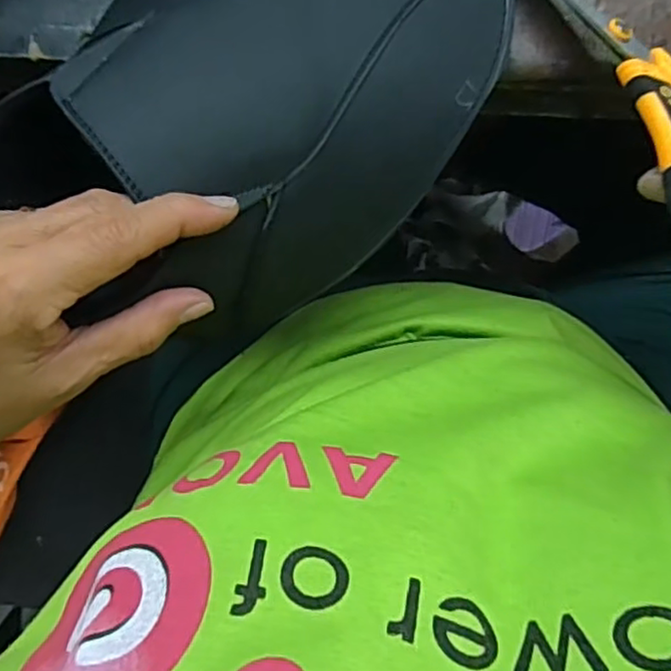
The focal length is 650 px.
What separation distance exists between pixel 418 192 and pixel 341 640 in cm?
17.7

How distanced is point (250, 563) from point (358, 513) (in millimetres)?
38

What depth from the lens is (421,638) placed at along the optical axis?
0.201 metres

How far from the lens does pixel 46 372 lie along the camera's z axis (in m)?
0.221

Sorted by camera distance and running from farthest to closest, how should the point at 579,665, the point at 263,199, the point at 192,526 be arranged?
the point at 263,199, the point at 192,526, the point at 579,665

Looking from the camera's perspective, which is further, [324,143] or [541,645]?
[324,143]

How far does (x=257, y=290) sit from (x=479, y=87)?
13.0 centimetres

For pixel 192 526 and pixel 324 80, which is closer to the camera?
pixel 192 526

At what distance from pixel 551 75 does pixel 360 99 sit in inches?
3.96

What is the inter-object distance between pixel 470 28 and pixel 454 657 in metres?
0.236

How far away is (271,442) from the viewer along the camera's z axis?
0.823 feet

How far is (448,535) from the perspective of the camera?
22.2 centimetres

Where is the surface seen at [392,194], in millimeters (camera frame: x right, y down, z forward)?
(24, -63, 281)

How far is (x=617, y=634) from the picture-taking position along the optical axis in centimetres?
19.7

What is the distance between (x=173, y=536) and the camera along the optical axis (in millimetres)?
222

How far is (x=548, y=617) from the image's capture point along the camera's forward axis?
208mm

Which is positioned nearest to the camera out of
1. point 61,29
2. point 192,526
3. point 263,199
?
point 192,526

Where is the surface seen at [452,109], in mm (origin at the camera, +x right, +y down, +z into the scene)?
(49, -98, 273)

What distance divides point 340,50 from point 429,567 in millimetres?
192

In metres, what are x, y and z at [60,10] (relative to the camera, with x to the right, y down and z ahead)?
(-0.136, -0.161, 0.296)

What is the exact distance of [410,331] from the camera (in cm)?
36.6

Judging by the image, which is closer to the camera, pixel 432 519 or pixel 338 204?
pixel 432 519

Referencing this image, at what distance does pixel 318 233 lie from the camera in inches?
10.80
